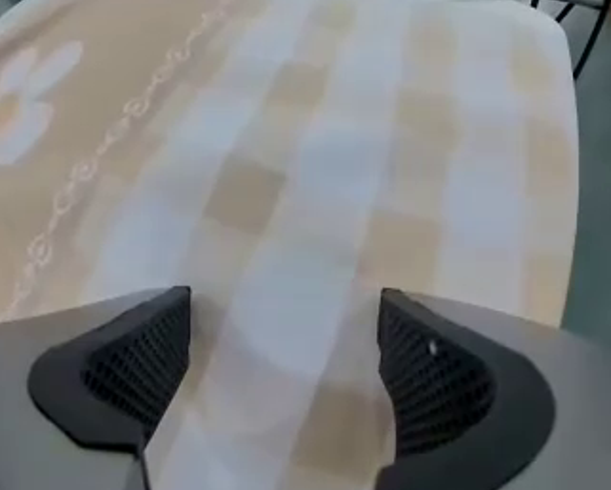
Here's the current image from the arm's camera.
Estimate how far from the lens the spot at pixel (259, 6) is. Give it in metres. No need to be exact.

The camera is 0.16 m from the spot at pixel (259, 6).

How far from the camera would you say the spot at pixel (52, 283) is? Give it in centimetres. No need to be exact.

It's 12 cm away.

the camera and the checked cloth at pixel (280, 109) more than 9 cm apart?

yes

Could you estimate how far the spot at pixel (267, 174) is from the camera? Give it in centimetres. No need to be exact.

Approximately 13 cm.

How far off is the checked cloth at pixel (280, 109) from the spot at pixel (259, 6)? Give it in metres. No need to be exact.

approx 0.11 m

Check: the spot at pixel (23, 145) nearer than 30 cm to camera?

yes

